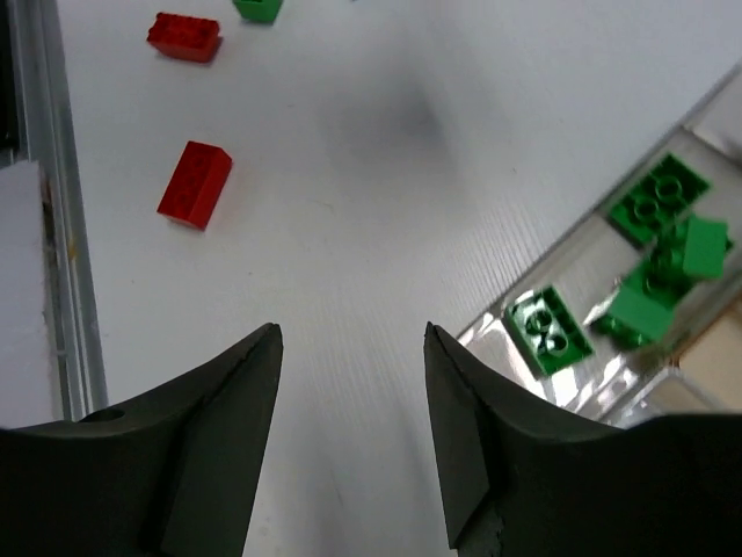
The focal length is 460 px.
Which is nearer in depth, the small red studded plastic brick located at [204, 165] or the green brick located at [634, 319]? the green brick
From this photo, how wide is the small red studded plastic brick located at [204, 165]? 3.7 centimeters
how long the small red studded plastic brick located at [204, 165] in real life 6.4 centimeters
